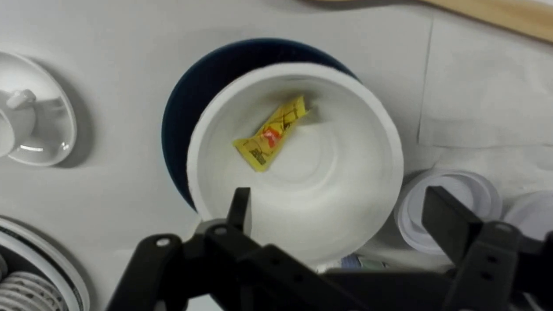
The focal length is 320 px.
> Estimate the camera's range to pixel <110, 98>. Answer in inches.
about 12.7 inches
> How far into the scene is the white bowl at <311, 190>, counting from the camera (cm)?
about 28.9 centimetres
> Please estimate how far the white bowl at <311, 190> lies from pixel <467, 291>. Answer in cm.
about 21.4 centimetres
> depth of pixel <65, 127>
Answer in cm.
about 33.1 centimetres
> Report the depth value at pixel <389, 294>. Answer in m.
about 0.086 metres
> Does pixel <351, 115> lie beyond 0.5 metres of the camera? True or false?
false
